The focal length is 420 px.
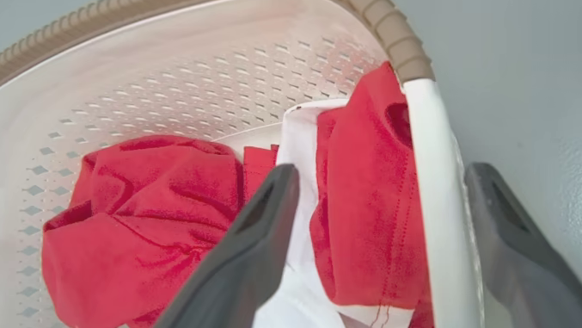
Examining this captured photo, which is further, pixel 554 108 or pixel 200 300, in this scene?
pixel 554 108

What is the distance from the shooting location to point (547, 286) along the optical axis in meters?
0.066

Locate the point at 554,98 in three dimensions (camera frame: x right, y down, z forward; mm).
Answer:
(153, -38, 222)

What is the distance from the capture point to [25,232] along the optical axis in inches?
10.64

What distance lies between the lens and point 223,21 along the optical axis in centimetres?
19.9

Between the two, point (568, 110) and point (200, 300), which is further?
point (568, 110)

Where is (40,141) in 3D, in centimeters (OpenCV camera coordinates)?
(-14.2, -1.3, 26.6)

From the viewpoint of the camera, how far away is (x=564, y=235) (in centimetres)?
21.2

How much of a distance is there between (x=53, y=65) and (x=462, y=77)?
0.228m

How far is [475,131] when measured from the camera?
0.240 meters

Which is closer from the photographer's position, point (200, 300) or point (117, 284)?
point (200, 300)

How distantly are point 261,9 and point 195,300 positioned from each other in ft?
0.477

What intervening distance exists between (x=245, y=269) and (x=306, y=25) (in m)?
0.136

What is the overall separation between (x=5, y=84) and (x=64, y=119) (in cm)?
3.3

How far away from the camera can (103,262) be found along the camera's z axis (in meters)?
0.233

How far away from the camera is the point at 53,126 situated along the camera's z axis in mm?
263

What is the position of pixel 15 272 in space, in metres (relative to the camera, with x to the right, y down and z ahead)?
(-0.153, 0.061, 0.265)

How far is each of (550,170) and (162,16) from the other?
219 mm

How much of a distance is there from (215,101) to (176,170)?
4.5 centimetres

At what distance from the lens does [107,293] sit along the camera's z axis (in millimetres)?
234

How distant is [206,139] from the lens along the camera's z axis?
27.9 centimetres
